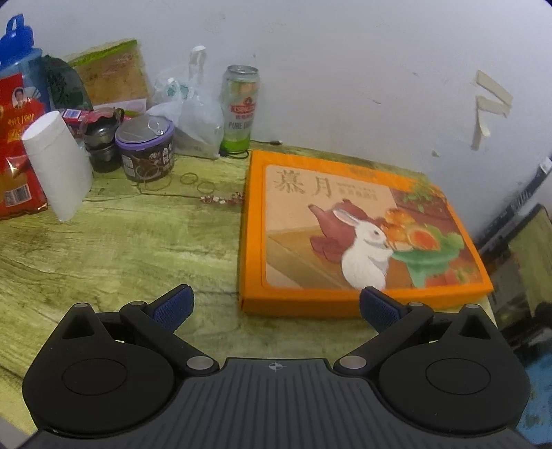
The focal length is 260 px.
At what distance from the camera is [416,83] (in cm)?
42.2

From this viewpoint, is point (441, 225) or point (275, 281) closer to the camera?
point (275, 281)

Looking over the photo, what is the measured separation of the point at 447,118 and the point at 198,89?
0.55 metres

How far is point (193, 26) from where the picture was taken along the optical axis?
337mm

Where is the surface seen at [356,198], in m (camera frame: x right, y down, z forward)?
(0.122, -0.042, 0.379)

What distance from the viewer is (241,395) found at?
0.05 metres

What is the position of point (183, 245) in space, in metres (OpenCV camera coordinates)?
(-0.127, 0.025, 0.337)

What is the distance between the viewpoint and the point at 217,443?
0.115ft

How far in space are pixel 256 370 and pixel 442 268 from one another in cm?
35.7

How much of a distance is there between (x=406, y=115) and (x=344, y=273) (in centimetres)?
41.5

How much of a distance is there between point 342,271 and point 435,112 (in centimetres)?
46.2

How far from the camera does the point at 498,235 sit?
0.73 metres

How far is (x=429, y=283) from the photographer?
0.30 metres

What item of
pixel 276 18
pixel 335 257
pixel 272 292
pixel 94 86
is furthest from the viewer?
pixel 94 86

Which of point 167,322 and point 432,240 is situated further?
point 432,240

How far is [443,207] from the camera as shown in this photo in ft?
1.37

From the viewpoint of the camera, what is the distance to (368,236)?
33.3 centimetres

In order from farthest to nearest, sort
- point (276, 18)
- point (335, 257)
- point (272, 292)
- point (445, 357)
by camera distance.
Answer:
point (276, 18) → point (335, 257) → point (272, 292) → point (445, 357)

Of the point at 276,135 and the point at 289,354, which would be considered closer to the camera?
the point at 289,354

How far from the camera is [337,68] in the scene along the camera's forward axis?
415 millimetres

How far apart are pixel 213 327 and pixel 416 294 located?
0.816ft

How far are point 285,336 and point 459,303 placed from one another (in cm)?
28.5

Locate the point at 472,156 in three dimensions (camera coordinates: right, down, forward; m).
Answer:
(0.548, -0.197, 0.551)
